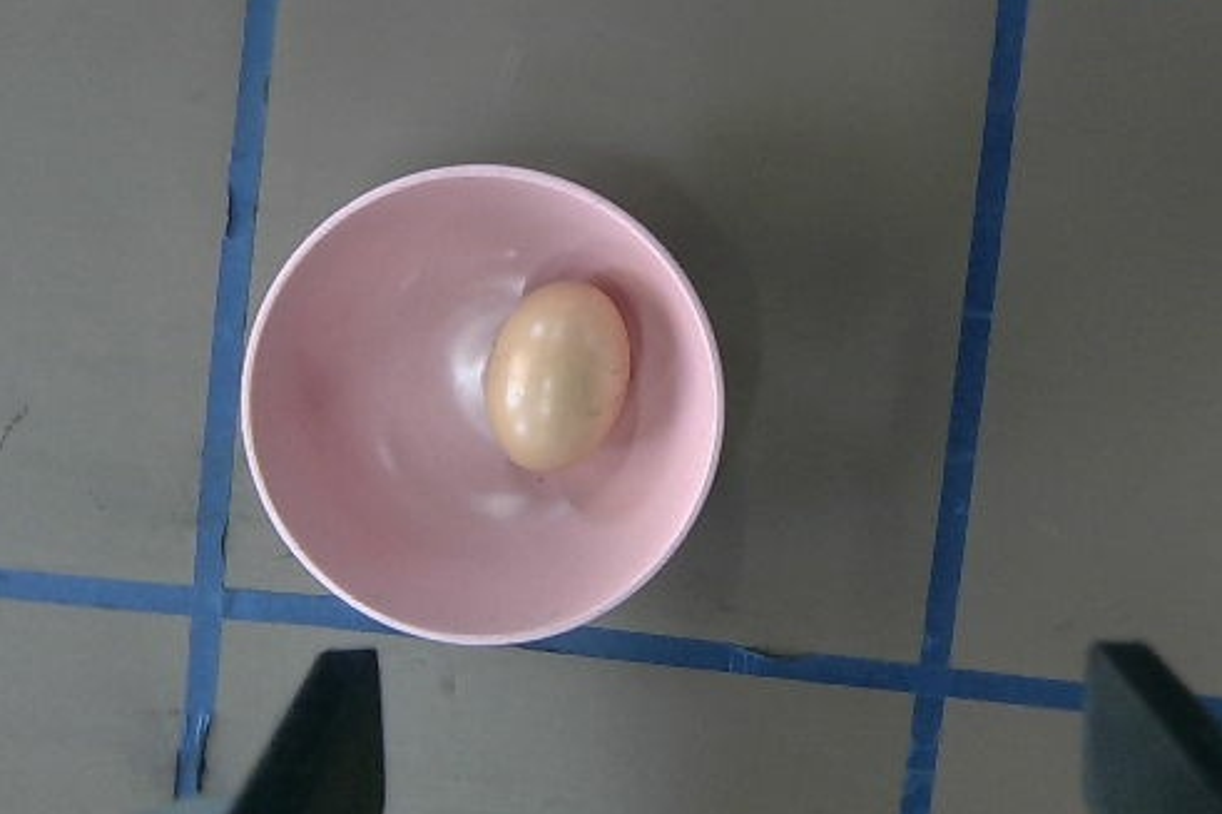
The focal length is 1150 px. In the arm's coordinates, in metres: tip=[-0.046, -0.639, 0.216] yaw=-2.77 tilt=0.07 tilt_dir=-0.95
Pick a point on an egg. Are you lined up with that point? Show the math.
Egg: at (561, 354)
Where the gripper would land: (691, 443)
Error right in the picture ≈ -0.038 m
Error up in the picture ≈ 0.024 m
Picture right, in the arm's axes = (cos(yaw), sin(yaw)) = (cos(-2.77), sin(-2.77)) = (-0.932, -0.363)
Picture up, in the arm's axes = (-sin(yaw), cos(yaw)) = (0.363, -0.932)
Move = error right × picture right + error up × picture up = -0.038 × (-0.932, -0.363) + 0.024 × (0.363, -0.932) = (0.044, -0.009) m
Goal = tip + move = (-0.046, -0.639) + (0.044, -0.009) = (-0.002, -0.648) m
Distance to move = √(0.044² + (-0.009)²) = 0.045 m
Lined up (within 0.02 m)? 0.045 ≥ 0.02, so no
